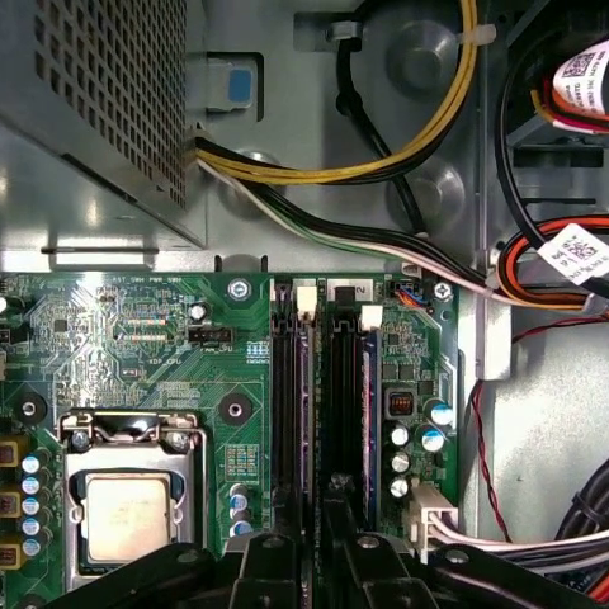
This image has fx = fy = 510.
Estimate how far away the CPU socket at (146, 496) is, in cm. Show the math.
Physical span ≈ 5.0 cm
Opposite edges: (64, 500), (207, 494)
Apparent span = sqrt((207 - 64)^2 + (500 - 494)^2) = 143 px
Distance from the camera = focal length * physical span / apparent span = 510 * 5.0 / 143 = 17.8 cm
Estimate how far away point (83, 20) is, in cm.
7.2
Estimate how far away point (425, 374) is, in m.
0.179
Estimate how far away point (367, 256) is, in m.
0.184
